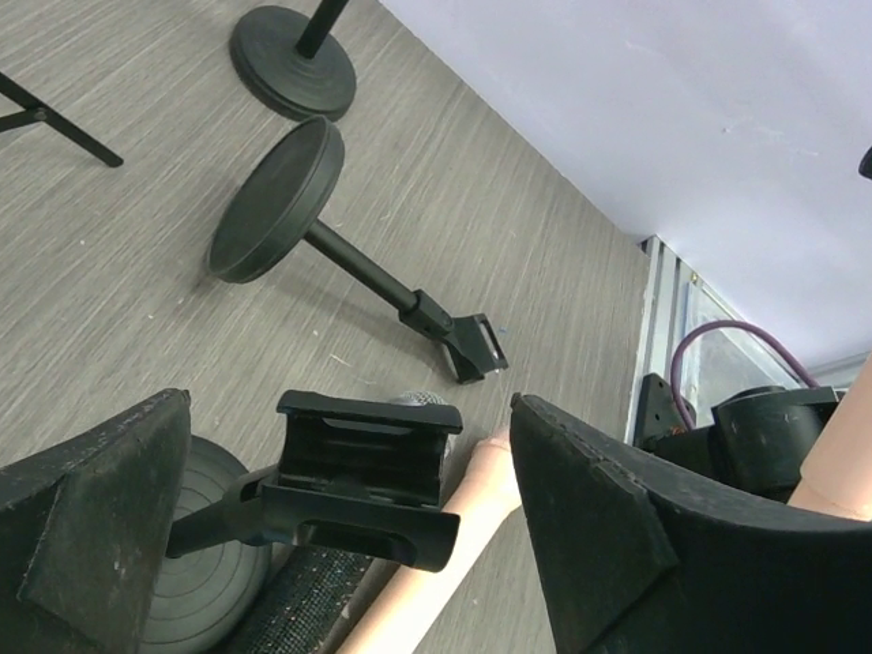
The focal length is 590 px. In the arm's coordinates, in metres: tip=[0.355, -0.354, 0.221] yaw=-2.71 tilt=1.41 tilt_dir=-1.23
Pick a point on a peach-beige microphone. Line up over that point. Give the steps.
Peach-beige microphone: at (403, 612)
Where the gripper would land: (336, 409)
Error right in the picture ≈ 0.130 m
Error up in the picture ≈ -0.034 m
Picture right, in the arm's axes = (cos(yaw), sin(yaw)) = (cos(-2.71), sin(-2.71)) = (-0.908, -0.418)
Picture up, in the arm's axes = (-sin(yaw), cos(yaw)) = (0.418, -0.908)
Move = error right × picture right + error up × picture up = 0.130 × (-0.908, -0.418) + (-0.034) × (0.418, -0.908) = (-0.132, -0.023) m
New position = tip + move = (0.355, -0.354) + (-0.132, -0.023) = (0.223, -0.377) m
Distance to move = √((-0.132)² + (-0.023)²) = 0.134 m
Lined up before the move (within 0.02 m)? 0.134 ≥ 0.02, so no
